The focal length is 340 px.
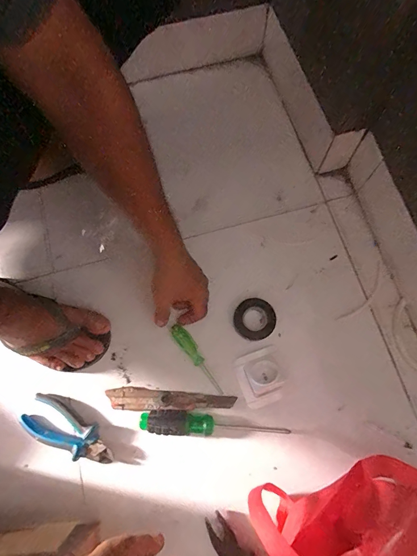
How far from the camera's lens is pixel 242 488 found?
47.5cm

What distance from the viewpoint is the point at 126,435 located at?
0.501 meters

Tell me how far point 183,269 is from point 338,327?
0.876 ft

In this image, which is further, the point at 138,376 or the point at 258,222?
the point at 258,222

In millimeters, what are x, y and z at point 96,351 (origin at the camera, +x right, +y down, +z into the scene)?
(-169, 111, 513)

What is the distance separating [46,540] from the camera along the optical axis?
1.249 ft

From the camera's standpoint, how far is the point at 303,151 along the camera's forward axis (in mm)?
638

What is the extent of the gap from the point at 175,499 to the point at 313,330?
318 mm

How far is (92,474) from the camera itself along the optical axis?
48.5 cm

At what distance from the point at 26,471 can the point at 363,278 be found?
23.20 inches

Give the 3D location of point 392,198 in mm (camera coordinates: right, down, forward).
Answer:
(298, -128, 552)

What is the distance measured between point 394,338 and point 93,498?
0.506 metres

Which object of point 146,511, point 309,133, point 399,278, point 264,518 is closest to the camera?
point 264,518

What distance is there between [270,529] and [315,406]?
18.9 centimetres

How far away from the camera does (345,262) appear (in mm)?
575

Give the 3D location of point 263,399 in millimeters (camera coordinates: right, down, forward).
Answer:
(83, 181, 507)

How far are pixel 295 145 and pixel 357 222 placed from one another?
0.187 metres

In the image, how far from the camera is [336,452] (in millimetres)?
482

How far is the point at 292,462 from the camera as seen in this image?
0.488 m

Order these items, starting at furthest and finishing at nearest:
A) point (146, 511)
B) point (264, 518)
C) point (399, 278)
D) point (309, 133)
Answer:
point (309, 133) → point (399, 278) → point (146, 511) → point (264, 518)

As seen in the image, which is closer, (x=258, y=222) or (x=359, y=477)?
(x=359, y=477)

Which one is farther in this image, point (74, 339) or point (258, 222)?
point (258, 222)

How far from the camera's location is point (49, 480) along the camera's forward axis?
1.587 ft
